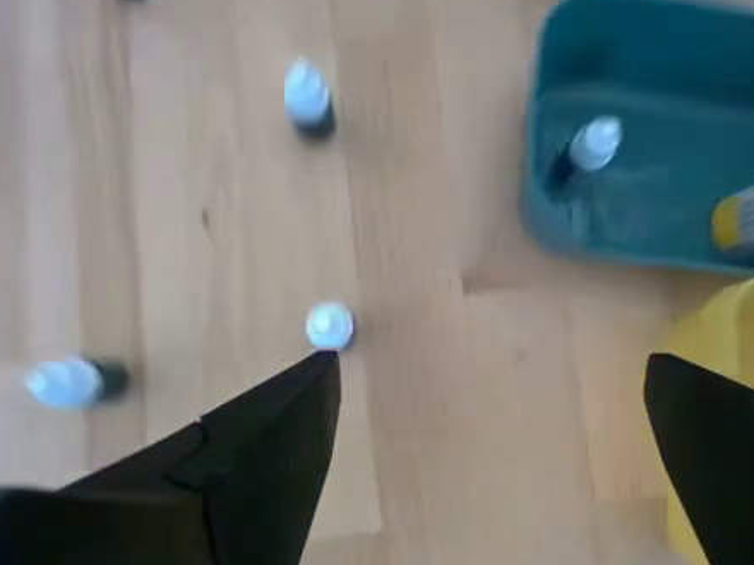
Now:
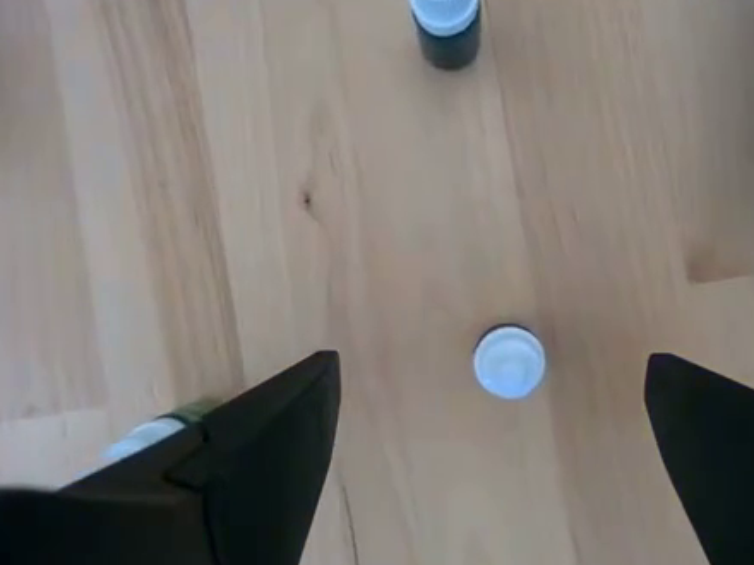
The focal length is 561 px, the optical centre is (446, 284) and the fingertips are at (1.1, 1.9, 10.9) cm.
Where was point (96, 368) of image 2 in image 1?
[22, 333]
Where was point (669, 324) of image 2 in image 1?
[449, 319]
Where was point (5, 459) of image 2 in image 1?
out of view
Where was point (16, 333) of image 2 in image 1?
out of view
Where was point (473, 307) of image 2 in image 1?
[317, 302]
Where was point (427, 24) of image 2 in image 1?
[294, 115]
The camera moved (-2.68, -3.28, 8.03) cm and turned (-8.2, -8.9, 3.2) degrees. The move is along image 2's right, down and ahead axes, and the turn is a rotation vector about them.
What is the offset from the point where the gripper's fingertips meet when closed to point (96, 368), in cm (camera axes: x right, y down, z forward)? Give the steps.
Same point in image 1: (22, 333)
Lens distortion: small
Corrected for the turn = (22, 333) rotated by (8.2, 8.9, -3.2) degrees = (148, 271)
Parallax in y = 271 - 368 = -97 px
Pixels from centre = 271 - 284 = -13 px
Depth = (focal length * move down - pixels from centre * move ahead) / parallax = (561 * (-3.28) - (-13) * 8.03) / (-97) = (-1840.08 - (-104.39)) / (-97) = -1735.69 / (-97) = 17.9 cm
Right of the camera = (x - centre x) * depth / focal length = (96 - 446) * 17.9 / 561 = -11.2 cm
Down from the camera = (y - centre y) * depth / focal length = (368 - 284) * 17.9 / 561 = 2.7 cm
From the fingertips = (right, down, depth) - fingertips = (-11.2, 2.7, 17.9) - (1.1, 1.9, 10.9) = (-12.3, 0.8, 7.0) cm
Is that point where the fingertips would close? no
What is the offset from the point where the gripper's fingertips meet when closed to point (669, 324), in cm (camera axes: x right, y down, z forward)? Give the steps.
Same point in image 1: (449, 319)
Lens distortion: small
Corrected for the turn = (449, 319) rotated by (8.2, 8.9, -3.2) degrees = (537, 236)
Parallax in x = 537 - 669 = -132 px
Pixels from centre = 537 - 446 = 91 px
Depth = (focal length * move right - pixels from centre * move ahead) / parallax = (561 * (-2.68) - 91 * 8.03) / (-132) = (-1503.48 - 730.73) / (-132) = -2234.21 / (-132) = 16.9 cm
Right of the camera = (x - centre x) * depth / focal length = (669 - 446) * 16.9 / 561 = 6.7 cm
Down from the camera = (y - centre y) * depth / focal length = (324 - 284) * 16.9 / 561 = 1.2 cm
From the fingertips = (right, down, depth) - fingertips = (6.7, 1.2, 16.9) - (1.1, 1.9, 10.9) = (5.6, -0.7, 6.0) cm
Is that point where the fingertips would close? no
